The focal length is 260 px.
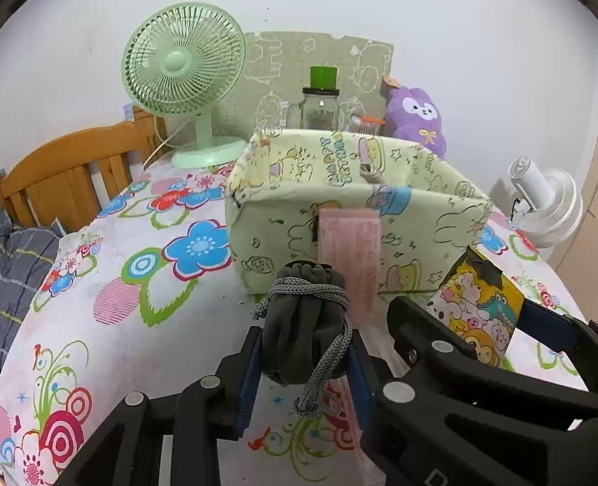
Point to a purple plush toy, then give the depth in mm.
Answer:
(416, 116), 479 mm

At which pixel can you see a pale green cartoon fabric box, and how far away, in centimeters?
[424, 234], 16.9 centimeters

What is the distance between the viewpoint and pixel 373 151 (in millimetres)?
278

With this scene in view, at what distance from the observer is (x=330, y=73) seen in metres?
0.415

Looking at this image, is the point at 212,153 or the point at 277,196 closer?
the point at 277,196

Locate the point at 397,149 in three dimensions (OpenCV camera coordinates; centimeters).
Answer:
(11.5, -11.3, 27.7)

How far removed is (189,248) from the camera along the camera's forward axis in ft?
0.849

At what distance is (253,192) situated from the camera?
14.5 cm

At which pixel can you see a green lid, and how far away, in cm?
[323,78], 41.8 cm

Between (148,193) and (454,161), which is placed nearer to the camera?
(148,193)

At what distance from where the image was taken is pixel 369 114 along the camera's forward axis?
0.583m

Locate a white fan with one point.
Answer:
(546, 208)

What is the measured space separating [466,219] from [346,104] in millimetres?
521

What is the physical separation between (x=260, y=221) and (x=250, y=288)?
0.219ft

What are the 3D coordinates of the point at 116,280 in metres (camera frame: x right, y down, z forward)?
(-0.190, 0.034, 0.217)

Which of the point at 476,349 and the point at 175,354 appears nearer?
the point at 476,349

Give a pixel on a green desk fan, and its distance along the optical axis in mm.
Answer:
(182, 71), 309 mm

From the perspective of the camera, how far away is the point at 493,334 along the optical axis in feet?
0.297

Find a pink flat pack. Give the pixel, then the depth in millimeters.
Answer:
[349, 250], 158 millimeters

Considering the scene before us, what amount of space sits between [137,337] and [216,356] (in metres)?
0.072

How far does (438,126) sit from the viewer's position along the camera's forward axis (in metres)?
0.490

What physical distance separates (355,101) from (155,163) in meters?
0.498

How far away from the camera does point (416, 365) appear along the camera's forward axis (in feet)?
0.209
